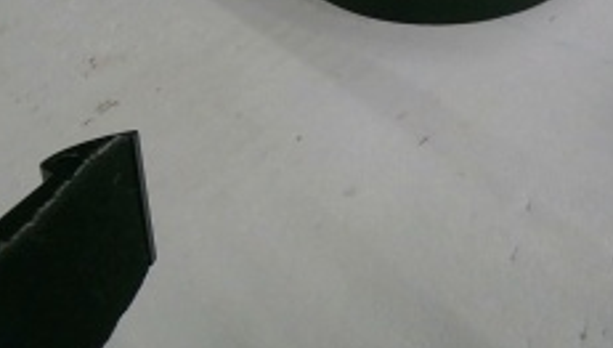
How far does the surface at x=447, y=317 sit from the surface at x=314, y=216 (cm)? -> approximately 5.2 cm
What distance separates the surface at x=590, y=91 from the camera (cm)? -> approximately 19.9 cm
More than 27 cm between the camera and the surface at x=314, y=216? Answer yes or no. -> no
What's the camera's distance to the surface at x=258, y=216 (cm)? -> approximately 18.7 cm
Nearer to camera: the surface at x=65, y=312, or the surface at x=447, y=317? -> the surface at x=65, y=312
Camera distance of the surface at x=171, y=107 (cm)? -> approximately 22.9 cm
Give the depth of the surface at x=436, y=296 relative to the camera. I need it in cm. -> approximately 15.9 cm
Kindly provide the distance between the surface at x=65, y=312 and the surface at x=436, y=296. I need it in cm. -> approximately 11.2 cm
